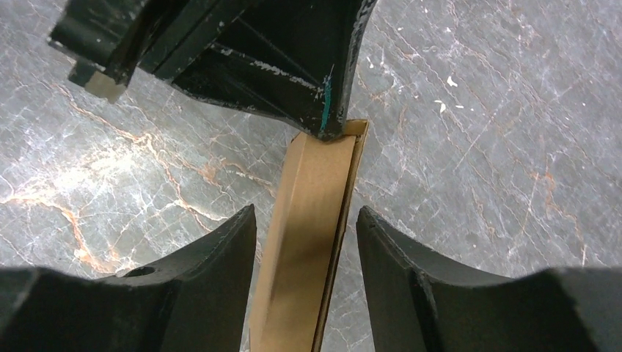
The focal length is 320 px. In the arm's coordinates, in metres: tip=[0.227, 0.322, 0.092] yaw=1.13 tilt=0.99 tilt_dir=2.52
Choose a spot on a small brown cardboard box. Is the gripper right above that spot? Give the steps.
Small brown cardboard box: pixel (314, 194)
Going straight down, the gripper lands at: (306, 212)
Gap right in the picture ≈ 0.004 m
Gap up in the picture ≈ 0.008 m
Picture right, in the arm's axes = (cos(yaw), sin(yaw)) = (cos(1.13), sin(1.13)) = (0.427, 0.904)
Picture up, in the arm's axes = (-sin(yaw), cos(yaw)) = (-0.904, 0.427)
Move = gap right · picture right + gap up · picture up = 0.004 · (0.427, 0.904) + 0.008 · (-0.904, 0.427) = (-0.006, 0.007) m
New position = tip + move = (0.227, 0.322) + (-0.006, 0.007) = (0.221, 0.329) m
Length of the move = √((-0.006)² + 0.007²) = 0.009 m
Lined up (within 0.02 m)? 0.009 < 0.02, so yes
